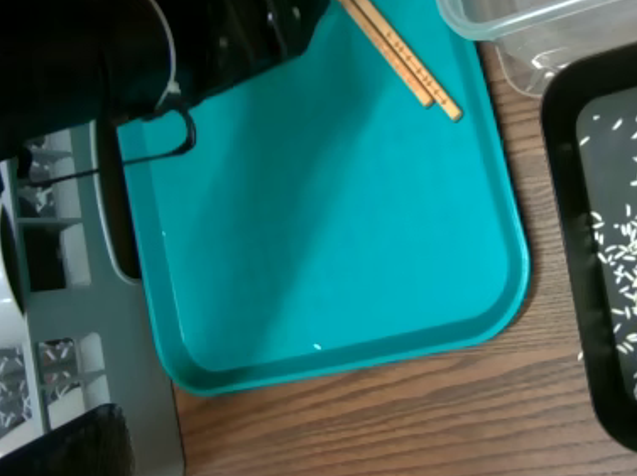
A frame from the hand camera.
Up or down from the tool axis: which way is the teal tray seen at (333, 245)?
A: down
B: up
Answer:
A
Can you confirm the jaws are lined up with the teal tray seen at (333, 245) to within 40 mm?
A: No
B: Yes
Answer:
A
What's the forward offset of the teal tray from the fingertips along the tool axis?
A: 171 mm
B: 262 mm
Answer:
B
